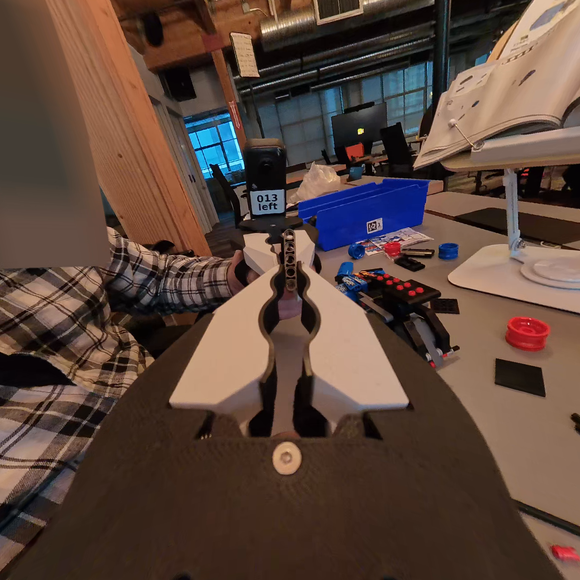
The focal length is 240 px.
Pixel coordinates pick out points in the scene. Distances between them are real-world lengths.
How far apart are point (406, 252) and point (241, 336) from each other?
1.553 ft

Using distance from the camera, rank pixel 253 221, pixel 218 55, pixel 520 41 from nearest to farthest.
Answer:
pixel 253 221, pixel 520 41, pixel 218 55

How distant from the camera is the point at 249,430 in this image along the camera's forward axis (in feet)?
0.76

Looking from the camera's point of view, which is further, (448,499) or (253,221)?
(253,221)

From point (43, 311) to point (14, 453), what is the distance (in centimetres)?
12.6

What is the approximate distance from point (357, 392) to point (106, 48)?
0.90 m

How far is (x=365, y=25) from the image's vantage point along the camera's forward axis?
429.3cm

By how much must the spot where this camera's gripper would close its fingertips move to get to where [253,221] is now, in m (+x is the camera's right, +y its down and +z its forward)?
(-0.044, -0.066, 0.133)

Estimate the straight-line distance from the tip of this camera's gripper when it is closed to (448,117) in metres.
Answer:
0.42

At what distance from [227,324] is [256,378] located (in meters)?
0.03

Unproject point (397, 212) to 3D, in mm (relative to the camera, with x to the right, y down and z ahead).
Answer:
(263, -189, 592)

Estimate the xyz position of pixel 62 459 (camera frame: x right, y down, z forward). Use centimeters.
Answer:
(-18.0, 13.4, 19.2)

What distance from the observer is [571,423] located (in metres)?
0.18

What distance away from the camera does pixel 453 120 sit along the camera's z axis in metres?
0.36

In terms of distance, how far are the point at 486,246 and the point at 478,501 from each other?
52.9 centimetres

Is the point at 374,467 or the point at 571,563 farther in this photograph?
the point at 571,563

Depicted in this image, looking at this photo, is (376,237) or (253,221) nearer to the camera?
(253,221)

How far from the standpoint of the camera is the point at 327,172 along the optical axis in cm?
105.6

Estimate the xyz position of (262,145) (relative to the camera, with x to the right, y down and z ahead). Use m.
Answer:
(-0.028, -0.146, 0.245)

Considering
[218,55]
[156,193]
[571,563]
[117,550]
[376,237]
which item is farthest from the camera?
[218,55]

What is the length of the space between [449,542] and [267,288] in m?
0.09

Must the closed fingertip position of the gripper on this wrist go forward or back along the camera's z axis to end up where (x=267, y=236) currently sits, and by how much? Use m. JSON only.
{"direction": "forward", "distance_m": 0.084}

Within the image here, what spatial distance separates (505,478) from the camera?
16.3 cm

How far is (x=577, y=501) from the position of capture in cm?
14.7

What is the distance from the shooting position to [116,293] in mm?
400

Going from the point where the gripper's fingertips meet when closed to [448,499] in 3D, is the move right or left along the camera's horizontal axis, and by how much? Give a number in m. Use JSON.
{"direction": "right", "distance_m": 0.028}

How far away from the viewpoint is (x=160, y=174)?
69.7cm
